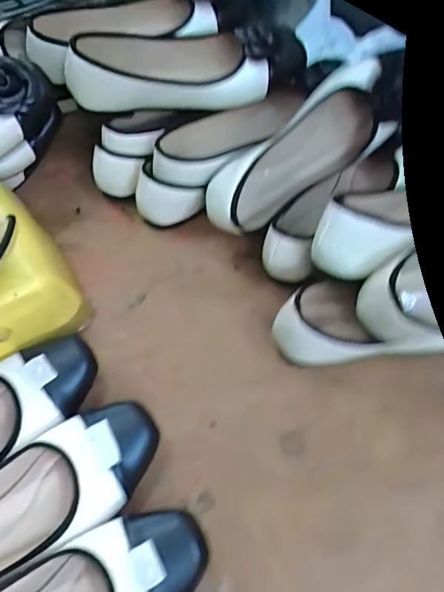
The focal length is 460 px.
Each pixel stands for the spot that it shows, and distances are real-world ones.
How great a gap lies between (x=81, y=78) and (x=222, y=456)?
370mm

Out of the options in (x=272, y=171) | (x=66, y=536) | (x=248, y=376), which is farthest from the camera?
(x=272, y=171)

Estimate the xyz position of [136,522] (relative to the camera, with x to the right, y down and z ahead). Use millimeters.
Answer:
(-62, 163, 334)

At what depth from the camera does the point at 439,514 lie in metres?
0.358

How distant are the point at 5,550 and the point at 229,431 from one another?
7.55 inches

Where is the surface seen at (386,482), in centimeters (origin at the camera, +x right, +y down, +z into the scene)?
(13.1, 14.8, 36.9)

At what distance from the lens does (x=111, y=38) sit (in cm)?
46.7

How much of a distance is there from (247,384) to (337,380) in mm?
79

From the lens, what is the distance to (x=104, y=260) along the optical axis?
1.601 feet

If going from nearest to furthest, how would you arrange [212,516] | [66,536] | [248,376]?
[66,536], [212,516], [248,376]

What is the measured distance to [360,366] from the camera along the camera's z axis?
0.410 meters

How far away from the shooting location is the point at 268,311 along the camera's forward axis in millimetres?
443

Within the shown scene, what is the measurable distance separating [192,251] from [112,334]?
0.387ft

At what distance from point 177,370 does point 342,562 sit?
19.8 cm

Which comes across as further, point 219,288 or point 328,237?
point 219,288

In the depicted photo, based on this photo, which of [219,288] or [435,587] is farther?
[219,288]

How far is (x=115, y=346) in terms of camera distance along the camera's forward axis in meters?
0.437

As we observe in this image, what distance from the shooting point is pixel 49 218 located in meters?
0.529

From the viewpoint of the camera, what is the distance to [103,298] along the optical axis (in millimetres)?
467

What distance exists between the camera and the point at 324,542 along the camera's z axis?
351mm

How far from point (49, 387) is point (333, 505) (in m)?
0.246

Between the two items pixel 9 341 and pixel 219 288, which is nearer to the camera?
pixel 9 341

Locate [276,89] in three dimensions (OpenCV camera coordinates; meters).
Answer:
(0.057, -0.218, 0.488)
